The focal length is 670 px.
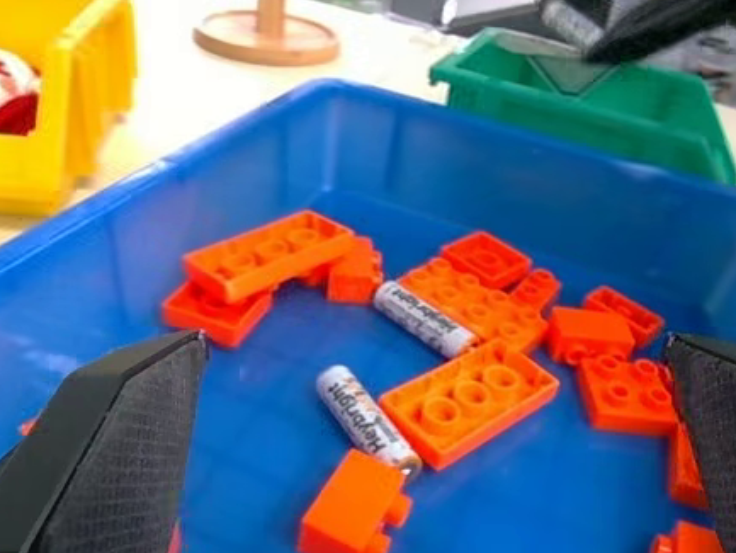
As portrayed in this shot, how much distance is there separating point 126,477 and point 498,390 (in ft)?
0.594

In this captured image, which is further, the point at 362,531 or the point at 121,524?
the point at 362,531

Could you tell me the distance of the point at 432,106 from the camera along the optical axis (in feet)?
1.114

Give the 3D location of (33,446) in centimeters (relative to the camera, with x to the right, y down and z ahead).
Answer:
(-3.3, 1.7, 6.5)

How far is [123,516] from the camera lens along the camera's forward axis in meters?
0.069

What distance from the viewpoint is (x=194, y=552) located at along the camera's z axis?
0.181 m

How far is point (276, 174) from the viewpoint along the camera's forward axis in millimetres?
317

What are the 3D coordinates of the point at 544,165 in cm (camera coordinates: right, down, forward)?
(8.6, -5.4, 32.7)

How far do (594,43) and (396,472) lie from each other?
10.44 inches

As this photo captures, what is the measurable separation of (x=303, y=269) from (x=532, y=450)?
0.110 metres

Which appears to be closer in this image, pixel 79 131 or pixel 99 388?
pixel 99 388

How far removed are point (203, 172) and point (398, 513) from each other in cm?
14.8

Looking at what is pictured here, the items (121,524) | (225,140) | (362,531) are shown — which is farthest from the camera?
(225,140)

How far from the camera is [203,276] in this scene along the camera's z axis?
0.824 ft

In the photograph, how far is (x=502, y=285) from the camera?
299mm

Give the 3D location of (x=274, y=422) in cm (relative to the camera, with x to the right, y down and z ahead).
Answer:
(-3.2, 5.0, 22.5)

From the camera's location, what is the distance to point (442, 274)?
293 millimetres

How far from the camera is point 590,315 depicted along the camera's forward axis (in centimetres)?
27.7

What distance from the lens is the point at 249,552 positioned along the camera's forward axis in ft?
0.601

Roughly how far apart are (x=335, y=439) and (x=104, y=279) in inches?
3.64

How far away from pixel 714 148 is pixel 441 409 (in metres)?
0.283

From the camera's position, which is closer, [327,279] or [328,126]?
[327,279]

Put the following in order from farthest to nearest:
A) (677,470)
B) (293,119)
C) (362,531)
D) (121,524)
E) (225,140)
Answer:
1. (293,119)
2. (225,140)
3. (677,470)
4. (362,531)
5. (121,524)
